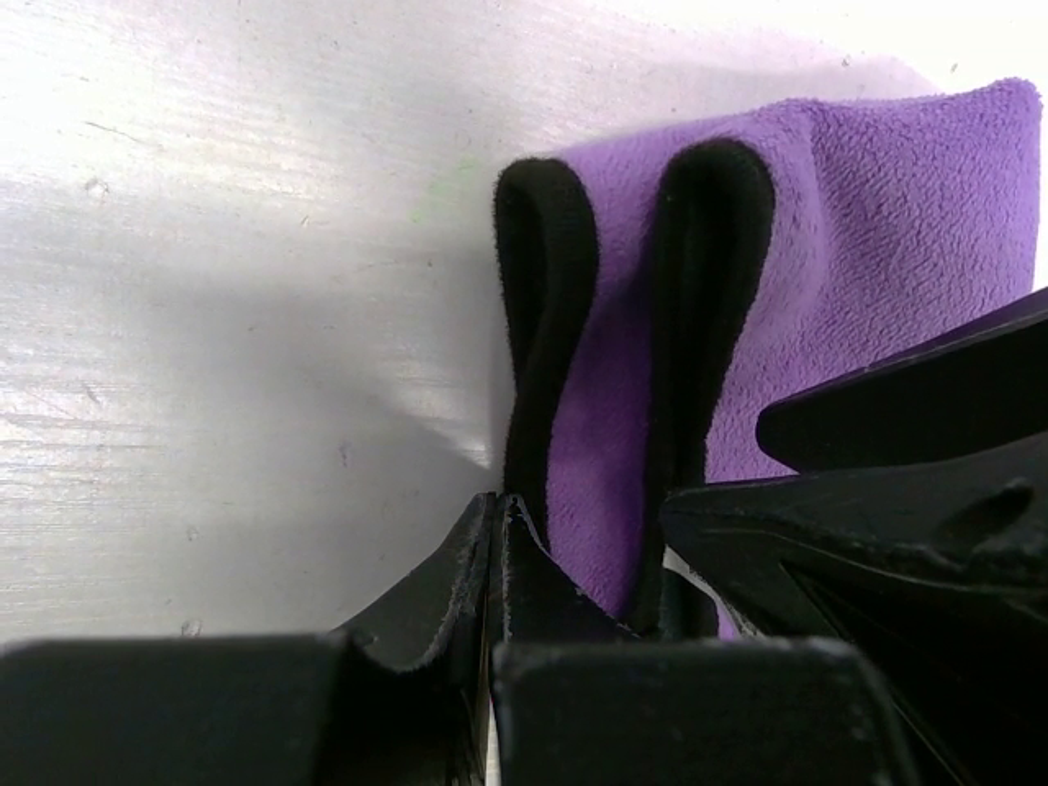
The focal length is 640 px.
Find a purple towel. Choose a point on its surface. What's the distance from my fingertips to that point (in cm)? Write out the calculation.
Where the fingertips would meet: at (499, 504), depth ≈ 14.8 cm
Purple towel: at (704, 269), depth ≈ 12.6 cm
Ahead = object depth − fingertip depth = 12.6 − 14.8 = -2.2 cm
Right of the fingertips ≈ 4.2 cm
Down from the fingertips ≈ -5.0 cm
Straight-line distance = √(ahead² + right² + down²) = √((-2.2)² + 4.2² + (-5.0)²) = 6.9 cm
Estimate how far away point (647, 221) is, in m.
0.12
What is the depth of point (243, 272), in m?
0.12
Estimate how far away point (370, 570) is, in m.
0.14
